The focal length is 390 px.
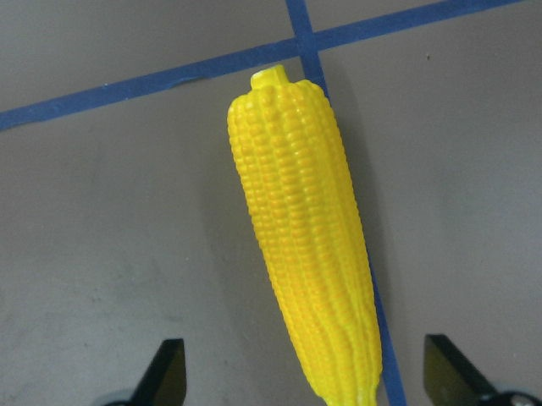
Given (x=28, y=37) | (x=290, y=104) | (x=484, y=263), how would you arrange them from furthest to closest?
(x=484, y=263) > (x=28, y=37) > (x=290, y=104)

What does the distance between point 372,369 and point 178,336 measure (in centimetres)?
10.3

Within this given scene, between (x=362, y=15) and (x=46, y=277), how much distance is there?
21.7cm

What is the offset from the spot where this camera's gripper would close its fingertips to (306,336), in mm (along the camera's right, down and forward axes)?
(3, 3, 20)

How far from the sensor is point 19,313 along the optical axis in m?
0.21

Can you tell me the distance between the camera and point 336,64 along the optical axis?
208 mm

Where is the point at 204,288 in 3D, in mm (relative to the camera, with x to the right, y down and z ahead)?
(-37, 46, 214)

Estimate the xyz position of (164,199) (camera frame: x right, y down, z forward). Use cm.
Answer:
(-5.7, -0.3, 20.8)

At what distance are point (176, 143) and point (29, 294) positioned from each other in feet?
0.37

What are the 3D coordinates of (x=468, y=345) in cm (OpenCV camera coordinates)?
(11.3, 8.1, 22.5)

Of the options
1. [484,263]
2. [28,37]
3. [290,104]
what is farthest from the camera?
[484,263]

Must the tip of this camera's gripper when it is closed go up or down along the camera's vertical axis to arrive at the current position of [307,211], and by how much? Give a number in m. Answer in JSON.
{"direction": "up", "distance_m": 0.055}

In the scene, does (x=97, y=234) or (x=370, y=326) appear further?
(x=97, y=234)

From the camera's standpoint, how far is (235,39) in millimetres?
204

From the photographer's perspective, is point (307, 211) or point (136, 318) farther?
point (136, 318)

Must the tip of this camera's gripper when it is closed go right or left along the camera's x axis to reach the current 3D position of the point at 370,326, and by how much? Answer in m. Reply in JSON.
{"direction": "right", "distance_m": 0.034}

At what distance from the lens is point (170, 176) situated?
0.21 m

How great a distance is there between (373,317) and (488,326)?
0.09 meters

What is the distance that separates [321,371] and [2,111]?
0.672ft

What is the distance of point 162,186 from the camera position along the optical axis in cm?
20.8

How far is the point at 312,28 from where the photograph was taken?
0.20 metres

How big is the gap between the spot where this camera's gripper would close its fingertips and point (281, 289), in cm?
2.9

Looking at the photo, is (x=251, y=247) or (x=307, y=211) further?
(x=251, y=247)

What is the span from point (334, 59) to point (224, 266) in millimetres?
125

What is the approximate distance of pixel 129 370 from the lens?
21.5 centimetres

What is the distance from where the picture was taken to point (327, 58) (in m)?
0.21

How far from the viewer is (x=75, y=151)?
20.4 cm
